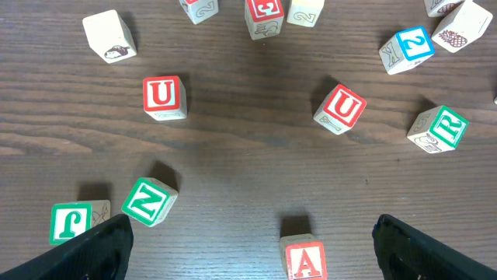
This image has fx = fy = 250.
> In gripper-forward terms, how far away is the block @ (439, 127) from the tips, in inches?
About 5.1 in.
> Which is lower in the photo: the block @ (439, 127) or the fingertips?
In the photo, the fingertips appear lower than the block @ (439, 127).
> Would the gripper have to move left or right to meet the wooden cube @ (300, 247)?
Going by the photo, right.
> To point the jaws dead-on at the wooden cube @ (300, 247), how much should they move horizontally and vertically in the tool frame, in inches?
It's 1.6 in right and 3.5 in down in the gripper's frame.
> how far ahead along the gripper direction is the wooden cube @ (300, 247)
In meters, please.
0.069 m ahead.
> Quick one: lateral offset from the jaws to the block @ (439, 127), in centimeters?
That's 16.4 cm right.
